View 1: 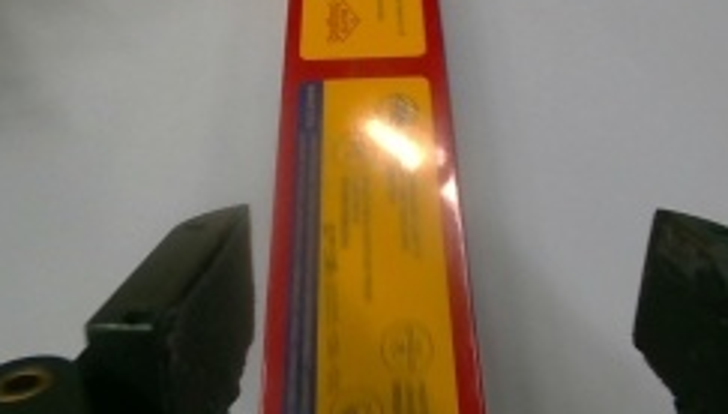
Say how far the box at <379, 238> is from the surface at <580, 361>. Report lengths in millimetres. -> 88 mm
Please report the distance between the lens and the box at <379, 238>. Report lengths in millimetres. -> 172 mm
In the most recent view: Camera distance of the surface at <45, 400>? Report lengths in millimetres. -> 65 mm
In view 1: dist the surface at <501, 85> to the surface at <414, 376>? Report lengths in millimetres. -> 162 mm
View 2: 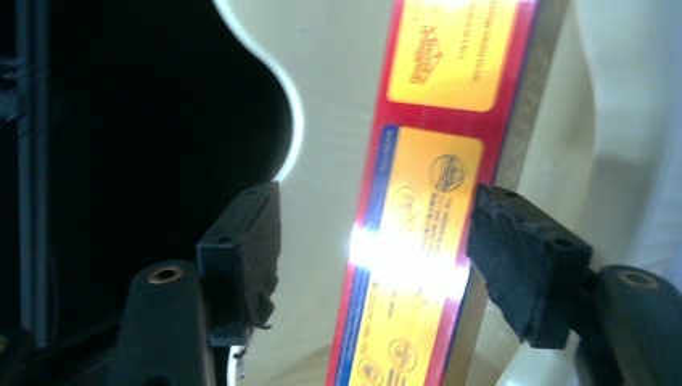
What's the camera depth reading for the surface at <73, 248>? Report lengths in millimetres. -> 690 mm
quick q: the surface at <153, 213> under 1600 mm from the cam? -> yes
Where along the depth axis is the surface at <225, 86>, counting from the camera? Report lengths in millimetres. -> 652 mm
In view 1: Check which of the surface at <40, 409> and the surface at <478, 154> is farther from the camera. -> the surface at <478, 154>
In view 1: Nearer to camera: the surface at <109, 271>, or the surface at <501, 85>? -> the surface at <109, 271>
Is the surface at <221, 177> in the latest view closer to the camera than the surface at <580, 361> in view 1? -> no
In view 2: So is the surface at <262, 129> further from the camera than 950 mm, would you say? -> no
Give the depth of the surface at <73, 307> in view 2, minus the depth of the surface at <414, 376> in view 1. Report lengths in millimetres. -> 571 mm
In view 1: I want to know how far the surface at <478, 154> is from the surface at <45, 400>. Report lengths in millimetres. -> 211 mm
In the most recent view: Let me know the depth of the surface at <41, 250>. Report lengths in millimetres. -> 651 mm
